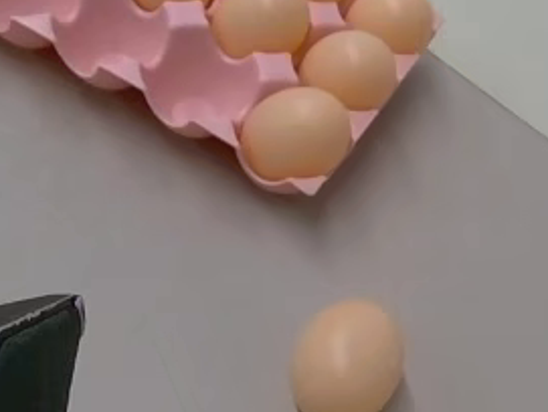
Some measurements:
the point at x=540, y=182 camera distance	36 centimeters.
camera range to the lone egg near x=346, y=362	25 centimeters.
the point at x=476, y=158 depth	37 centimeters.
estimated depth of the point at x=47, y=342	8 centimeters.
camera-to-point at x=225, y=25 distance	35 centimeters.
distance camera to the point at x=344, y=87	34 centimeters.
the point at x=178, y=245 distance from lens	31 centimeters.
